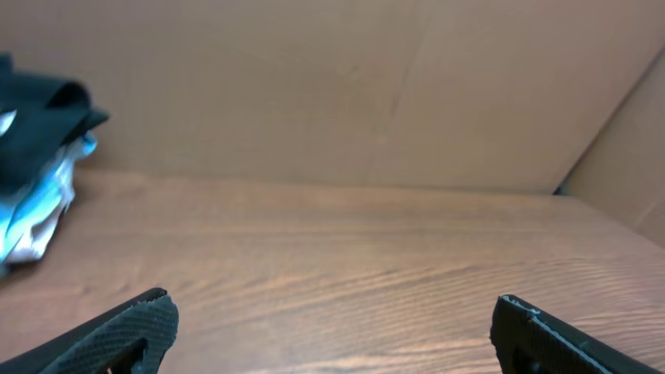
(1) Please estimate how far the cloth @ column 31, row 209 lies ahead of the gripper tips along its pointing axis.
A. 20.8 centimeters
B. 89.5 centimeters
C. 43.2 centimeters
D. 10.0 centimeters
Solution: A
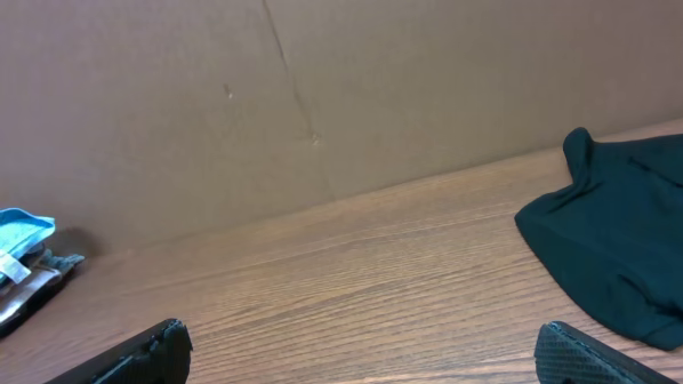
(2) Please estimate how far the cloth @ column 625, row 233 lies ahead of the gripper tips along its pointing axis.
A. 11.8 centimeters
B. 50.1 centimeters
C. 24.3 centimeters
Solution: C
